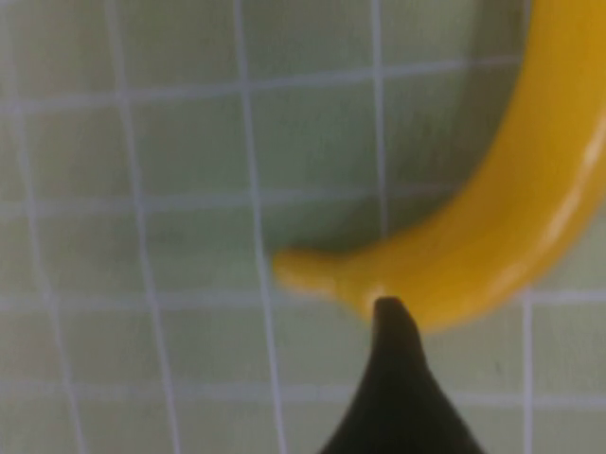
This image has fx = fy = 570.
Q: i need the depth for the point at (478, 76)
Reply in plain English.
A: About 17.8 cm.
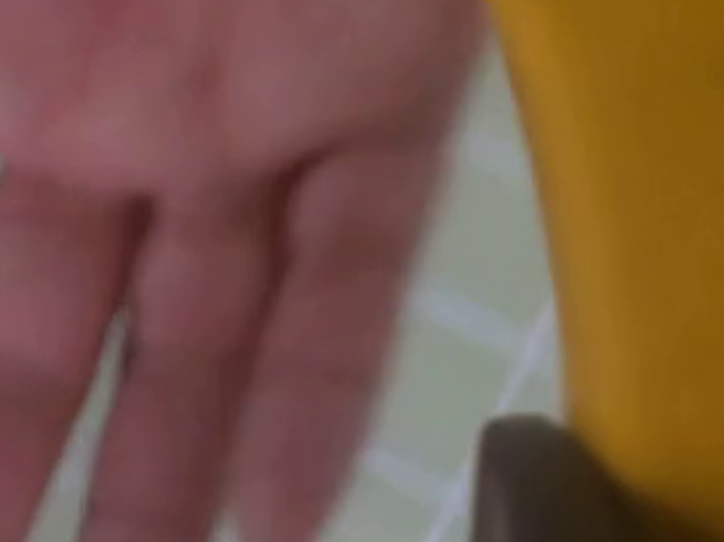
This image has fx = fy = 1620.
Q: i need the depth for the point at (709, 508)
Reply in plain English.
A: About 10.3 cm.
